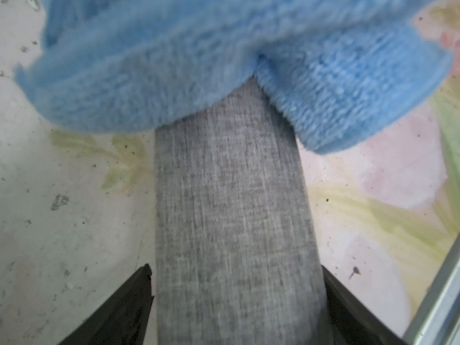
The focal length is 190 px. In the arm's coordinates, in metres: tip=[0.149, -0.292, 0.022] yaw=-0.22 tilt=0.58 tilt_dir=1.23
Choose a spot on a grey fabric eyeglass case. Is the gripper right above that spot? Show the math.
Grey fabric eyeglass case: at (228, 194)
Where the gripper would land: (232, 278)
Error right in the image ≈ -0.004 m
Error up in the image ≈ 0.039 m
Image right, in the arm's axes = (cos(yaw), sin(yaw)) = (cos(-0.22), sin(-0.22)) = (0.976, -0.218)
Image up, in the arm's axes = (-sin(yaw), cos(yaw)) = (0.218, 0.976)
Move = error right · image right + error up · image up = -0.004 · (0.976, -0.218) + 0.039 · (0.218, 0.976) = (0.005, 0.039) m
New position = tip + move = (0.149, -0.292) + (0.005, 0.039) = (0.154, -0.253) m
Length of the move = √(0.005² + 0.039²) = 0.039 m
Lined up (within 0.02 m)? 0.039 ≥ 0.02, so no
